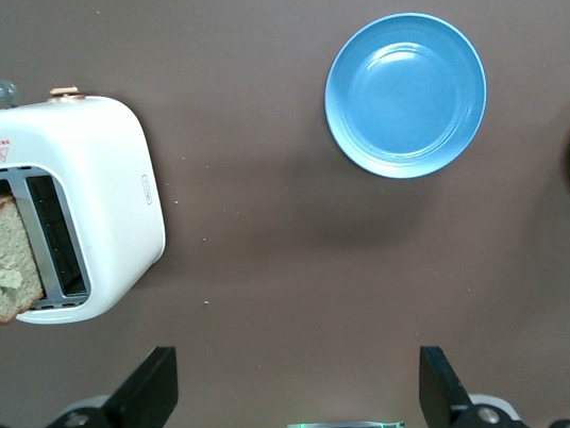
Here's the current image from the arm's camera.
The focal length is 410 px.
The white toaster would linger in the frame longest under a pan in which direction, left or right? Left
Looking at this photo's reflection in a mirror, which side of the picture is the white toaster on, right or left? Right
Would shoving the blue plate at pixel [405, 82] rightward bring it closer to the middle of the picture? No
